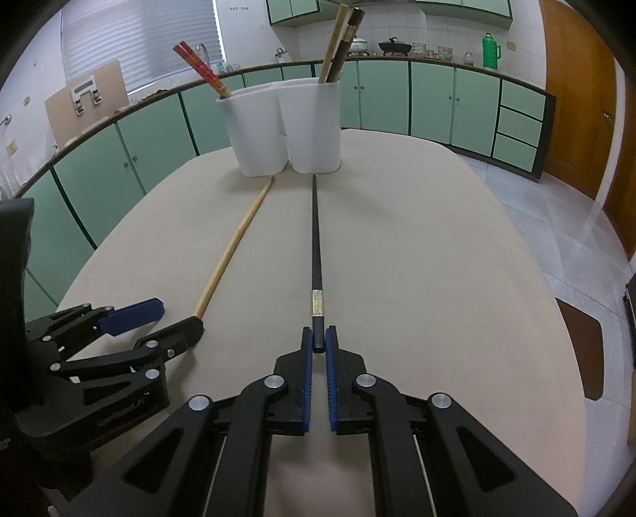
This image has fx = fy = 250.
### What's the depth to the spot at (422, 212)? Answer in a sentence.
I'd estimate 21.7 cm.

### farther from camera: the spot at (292, 204) or the spot at (160, 350)? Answer in a sentence.
The spot at (292, 204) is the more distant one.

### Of the spot at (118, 253) and the spot at (133, 144), which has the smaller depth? Answer in a sentence.
The spot at (118, 253) is nearer.

### Could you estimate how far the spot at (429, 419) is from the camera? Tell me briefly.
Looks like 6.2 cm.

### Please compute the straight-line distance between the spot at (160, 350) and the spot at (133, 144). Tell me briefly.
Best guess: 145.1 cm.

### What's the depth to the spot at (278, 274)? Tell me briefly.
18.4 cm, roughly.

### Q: distance between the spot at (118, 253) and the spot at (422, 212)? Answer in a sentence.
That's roughly 37.0 cm.

